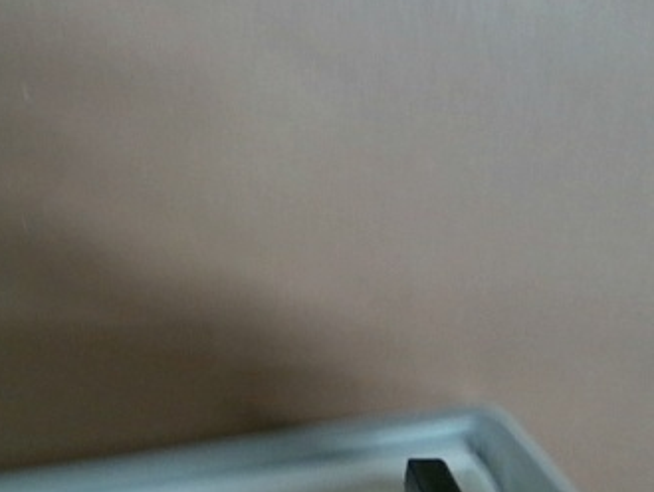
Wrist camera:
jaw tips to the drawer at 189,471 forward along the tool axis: 11.1 centimeters
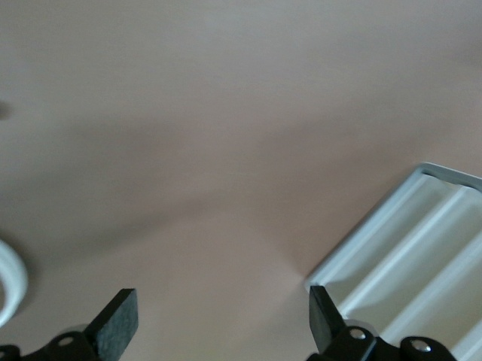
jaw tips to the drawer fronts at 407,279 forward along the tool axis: 21.9 centimeters
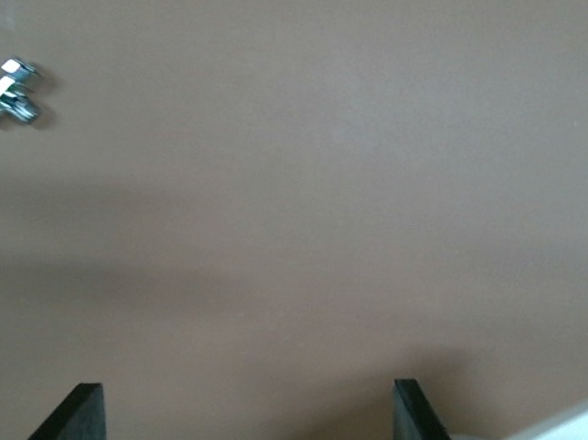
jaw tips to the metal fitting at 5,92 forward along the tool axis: 21.6 centimeters
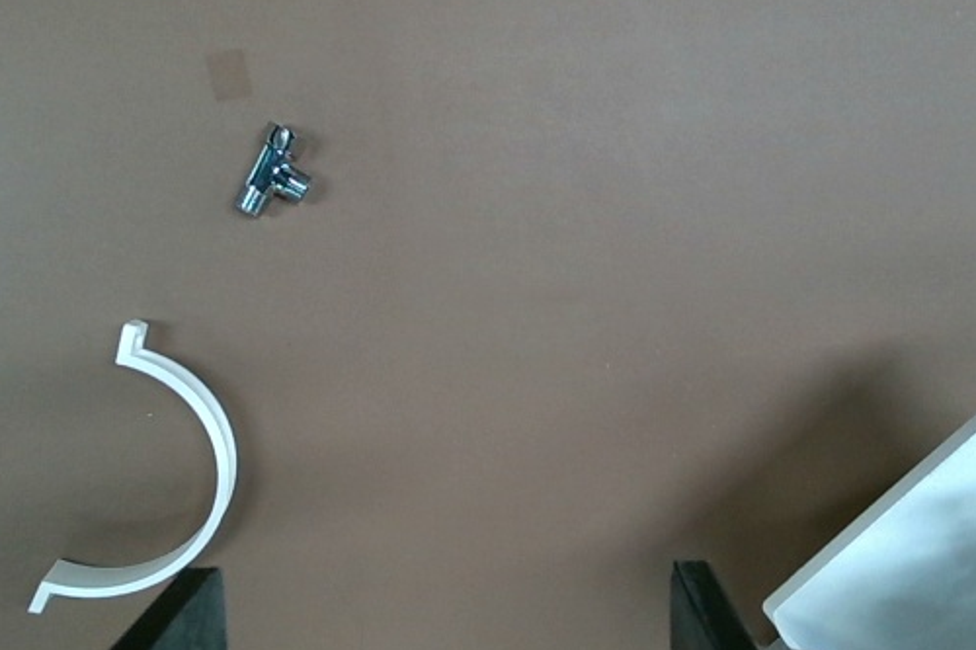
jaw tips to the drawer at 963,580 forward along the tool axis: 25.7 centimeters
